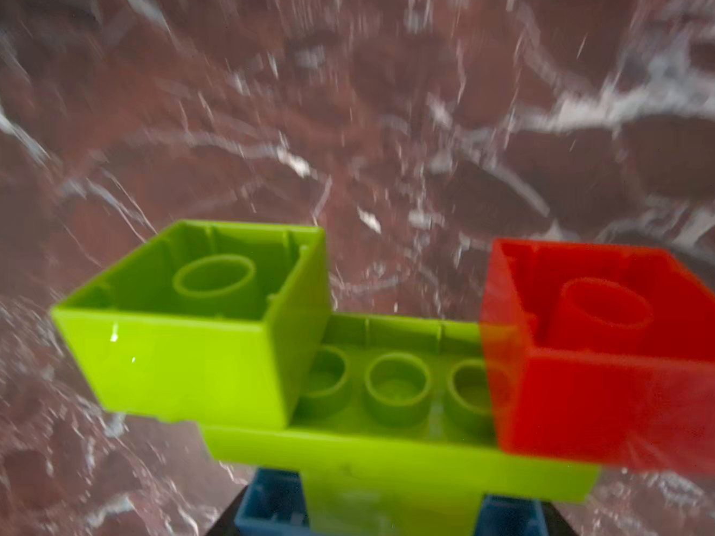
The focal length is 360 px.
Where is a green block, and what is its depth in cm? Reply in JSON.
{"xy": [192, 331], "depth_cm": 4.8}
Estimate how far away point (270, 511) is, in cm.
7.9
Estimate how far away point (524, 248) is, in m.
0.067
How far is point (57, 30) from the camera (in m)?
0.218
